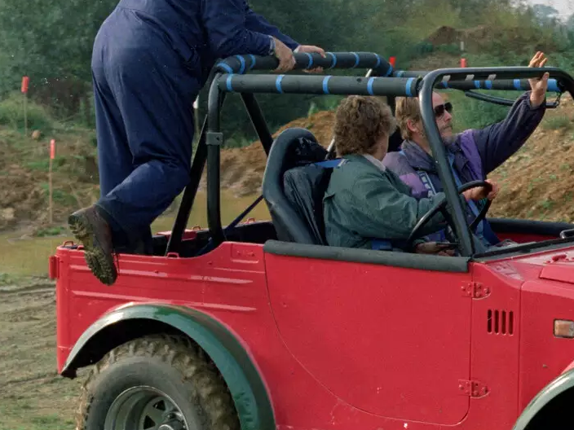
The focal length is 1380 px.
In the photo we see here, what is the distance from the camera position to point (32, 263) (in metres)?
17.6

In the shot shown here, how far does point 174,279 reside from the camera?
6.01 m

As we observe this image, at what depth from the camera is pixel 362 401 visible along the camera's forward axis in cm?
548

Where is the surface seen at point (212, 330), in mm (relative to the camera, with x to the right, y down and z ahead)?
(-310, 483, 5808)

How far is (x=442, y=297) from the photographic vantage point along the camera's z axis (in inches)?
205

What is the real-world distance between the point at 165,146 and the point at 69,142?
867 inches

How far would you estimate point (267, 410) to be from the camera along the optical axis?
5669 millimetres

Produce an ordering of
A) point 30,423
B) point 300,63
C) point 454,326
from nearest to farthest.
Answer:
point 454,326, point 300,63, point 30,423

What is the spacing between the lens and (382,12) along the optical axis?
53.5 meters

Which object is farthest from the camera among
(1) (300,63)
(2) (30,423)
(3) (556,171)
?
(3) (556,171)

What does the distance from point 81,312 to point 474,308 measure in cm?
202

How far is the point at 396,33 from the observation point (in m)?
50.5

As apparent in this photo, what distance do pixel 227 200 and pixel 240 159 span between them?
3.18m

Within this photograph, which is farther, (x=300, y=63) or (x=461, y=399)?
(x=300, y=63)

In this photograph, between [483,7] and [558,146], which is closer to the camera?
[558,146]

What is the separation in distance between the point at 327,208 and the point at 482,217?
64 centimetres

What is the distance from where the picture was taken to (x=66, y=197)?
23548 mm

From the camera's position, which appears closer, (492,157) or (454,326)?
(454,326)

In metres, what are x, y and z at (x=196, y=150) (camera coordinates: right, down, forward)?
(-0.39, -0.28, 6.05)

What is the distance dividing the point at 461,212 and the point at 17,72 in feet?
99.2

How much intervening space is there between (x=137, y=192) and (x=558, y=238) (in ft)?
5.99

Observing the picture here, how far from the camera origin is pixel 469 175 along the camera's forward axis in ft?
22.0

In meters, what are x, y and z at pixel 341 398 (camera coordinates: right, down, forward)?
(0.22, 0.74, 5.54)
